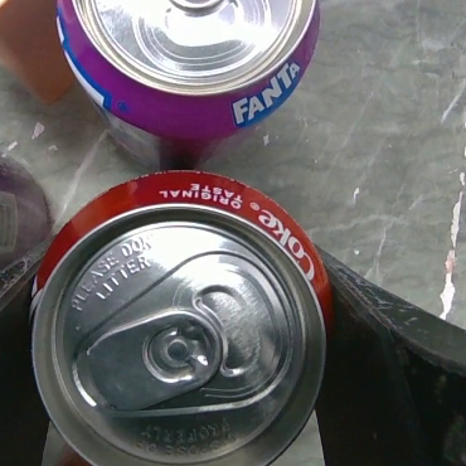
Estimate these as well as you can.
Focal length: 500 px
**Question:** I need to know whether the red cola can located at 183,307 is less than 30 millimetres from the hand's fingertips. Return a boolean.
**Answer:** False

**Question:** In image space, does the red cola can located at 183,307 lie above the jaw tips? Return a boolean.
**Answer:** False

